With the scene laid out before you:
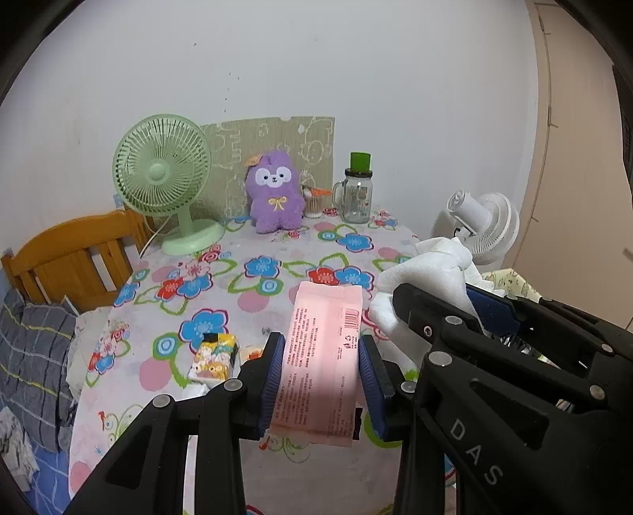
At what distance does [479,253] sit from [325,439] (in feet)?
2.773

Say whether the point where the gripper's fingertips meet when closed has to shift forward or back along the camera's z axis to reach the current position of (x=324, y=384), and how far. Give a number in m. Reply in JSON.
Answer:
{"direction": "back", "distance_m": 0.024}

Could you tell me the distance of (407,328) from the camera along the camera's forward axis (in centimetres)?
12.5

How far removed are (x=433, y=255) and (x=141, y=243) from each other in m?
0.769

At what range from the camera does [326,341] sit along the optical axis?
122 mm

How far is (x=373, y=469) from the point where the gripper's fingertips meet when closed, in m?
0.176

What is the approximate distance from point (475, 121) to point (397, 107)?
0.376 metres

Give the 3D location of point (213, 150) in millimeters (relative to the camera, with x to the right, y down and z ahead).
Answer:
(-290, -346, 560)

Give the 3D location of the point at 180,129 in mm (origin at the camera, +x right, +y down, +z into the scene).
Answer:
(-260, -275, 339)

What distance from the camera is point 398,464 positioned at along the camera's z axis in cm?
18.6

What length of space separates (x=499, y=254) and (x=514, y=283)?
485 mm

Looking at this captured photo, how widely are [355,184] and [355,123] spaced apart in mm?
220

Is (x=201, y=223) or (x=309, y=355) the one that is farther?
(x=201, y=223)

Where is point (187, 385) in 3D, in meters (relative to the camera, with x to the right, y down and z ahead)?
(-0.164, 0.135, 0.250)

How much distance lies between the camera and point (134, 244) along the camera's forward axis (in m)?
0.611

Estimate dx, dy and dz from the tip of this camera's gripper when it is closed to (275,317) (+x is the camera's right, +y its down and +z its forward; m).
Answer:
(-0.066, 0.026, 0.232)

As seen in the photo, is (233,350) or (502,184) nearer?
(233,350)

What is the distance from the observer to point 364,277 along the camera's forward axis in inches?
17.60

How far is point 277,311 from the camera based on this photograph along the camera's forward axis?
1.223ft

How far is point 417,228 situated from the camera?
2.916 feet

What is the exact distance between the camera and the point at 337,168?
0.687 meters

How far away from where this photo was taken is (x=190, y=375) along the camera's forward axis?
24.4cm

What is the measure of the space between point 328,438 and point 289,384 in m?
0.032

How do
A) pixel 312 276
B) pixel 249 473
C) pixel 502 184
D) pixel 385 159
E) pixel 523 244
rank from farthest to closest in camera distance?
pixel 523 244
pixel 502 184
pixel 385 159
pixel 312 276
pixel 249 473

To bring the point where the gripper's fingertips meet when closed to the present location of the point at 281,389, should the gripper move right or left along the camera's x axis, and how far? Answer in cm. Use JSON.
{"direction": "left", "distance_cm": 1.8}

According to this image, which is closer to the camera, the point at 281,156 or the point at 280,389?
the point at 280,389

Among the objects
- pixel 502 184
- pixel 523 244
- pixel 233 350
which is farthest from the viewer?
pixel 523 244
